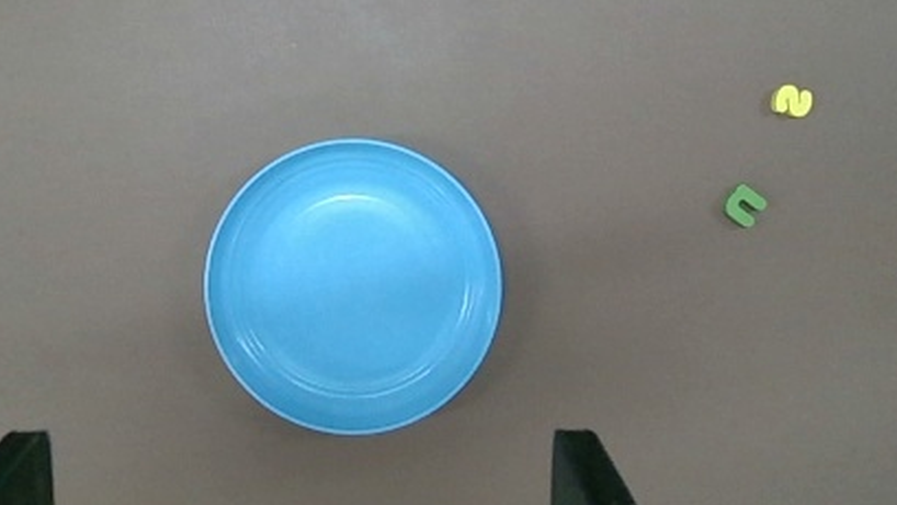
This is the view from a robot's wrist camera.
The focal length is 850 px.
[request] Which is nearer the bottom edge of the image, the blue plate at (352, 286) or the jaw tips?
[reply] the jaw tips
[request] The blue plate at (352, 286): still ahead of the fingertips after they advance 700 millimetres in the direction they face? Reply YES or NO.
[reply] NO
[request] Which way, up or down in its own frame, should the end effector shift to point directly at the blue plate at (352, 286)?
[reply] down
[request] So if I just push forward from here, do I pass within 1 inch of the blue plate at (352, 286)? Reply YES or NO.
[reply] NO
